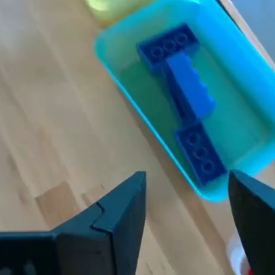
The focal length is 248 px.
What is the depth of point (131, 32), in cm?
25.5
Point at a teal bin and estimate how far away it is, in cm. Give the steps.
Location: (265, 114)
Endpoints: (149, 126), (255, 48)
Span in the image = √((255 - 149)² + (126 - 48)²) = 132 px
Actual span ≈ 13.8 cm
Depth = focal length · actual span / span in the image = 248 · 13.8 / 132 = 25.9 cm
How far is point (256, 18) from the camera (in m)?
1.31
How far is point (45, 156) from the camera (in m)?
0.27
